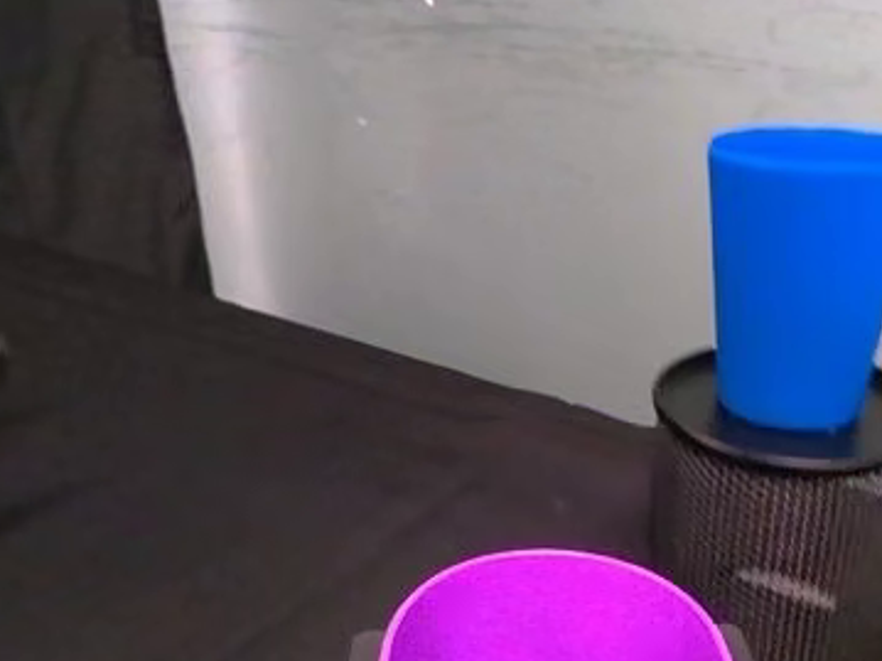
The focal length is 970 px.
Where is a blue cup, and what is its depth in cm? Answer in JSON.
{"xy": [811, 202], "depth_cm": 25.6}
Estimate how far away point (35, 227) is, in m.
0.916
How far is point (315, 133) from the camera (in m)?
0.975
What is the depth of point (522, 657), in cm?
16.5
